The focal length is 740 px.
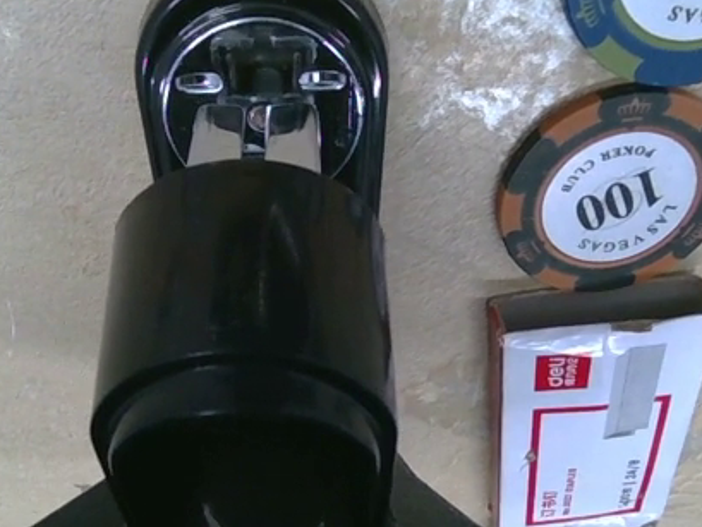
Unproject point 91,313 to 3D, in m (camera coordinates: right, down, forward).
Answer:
(-0.050, 0.010, 0.139)

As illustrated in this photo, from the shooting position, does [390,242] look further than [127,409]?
Yes

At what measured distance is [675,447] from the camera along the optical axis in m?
0.16

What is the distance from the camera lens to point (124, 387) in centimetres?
7.6

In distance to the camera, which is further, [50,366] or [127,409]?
[50,366]

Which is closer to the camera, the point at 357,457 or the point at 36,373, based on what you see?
the point at 357,457

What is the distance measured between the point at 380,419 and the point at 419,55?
59 millimetres

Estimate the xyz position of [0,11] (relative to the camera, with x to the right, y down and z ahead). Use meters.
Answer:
(-0.050, -0.036, 0.104)

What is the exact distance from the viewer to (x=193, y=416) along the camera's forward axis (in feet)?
0.24

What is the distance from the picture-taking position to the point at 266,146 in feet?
0.36

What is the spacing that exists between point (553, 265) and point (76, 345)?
0.09 meters

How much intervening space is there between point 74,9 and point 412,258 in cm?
6.9

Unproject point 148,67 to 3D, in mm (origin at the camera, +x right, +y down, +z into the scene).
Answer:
(-29, -28, 105)

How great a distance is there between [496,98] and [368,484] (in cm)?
6.7

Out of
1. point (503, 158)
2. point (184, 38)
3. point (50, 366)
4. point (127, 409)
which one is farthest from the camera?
point (50, 366)

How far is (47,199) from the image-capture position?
0.406ft

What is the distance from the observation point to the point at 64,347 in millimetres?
144

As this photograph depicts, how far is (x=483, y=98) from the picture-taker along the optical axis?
0.386 ft

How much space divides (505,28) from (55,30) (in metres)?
0.07

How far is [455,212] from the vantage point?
130mm

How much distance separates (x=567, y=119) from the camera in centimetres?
11.8

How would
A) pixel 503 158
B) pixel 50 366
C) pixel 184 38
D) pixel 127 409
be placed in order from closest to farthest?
pixel 127 409 → pixel 184 38 → pixel 503 158 → pixel 50 366

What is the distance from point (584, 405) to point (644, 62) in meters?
0.07
